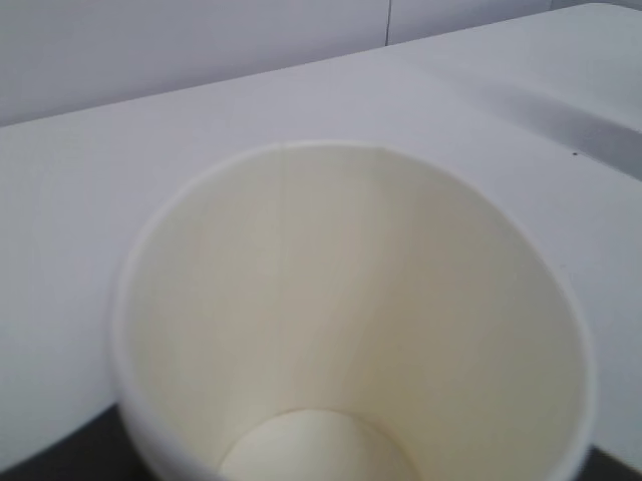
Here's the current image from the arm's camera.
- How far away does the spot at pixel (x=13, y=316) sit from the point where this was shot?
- It's about 6.6 in away.
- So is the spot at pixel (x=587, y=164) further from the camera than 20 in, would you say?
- nope
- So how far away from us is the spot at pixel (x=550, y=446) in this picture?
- 2.9 in from the camera.
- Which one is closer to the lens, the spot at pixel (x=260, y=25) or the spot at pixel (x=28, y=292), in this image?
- The spot at pixel (x=28, y=292) is closer to the camera.
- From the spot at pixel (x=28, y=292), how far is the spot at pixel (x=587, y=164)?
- It's about 10.9 in.
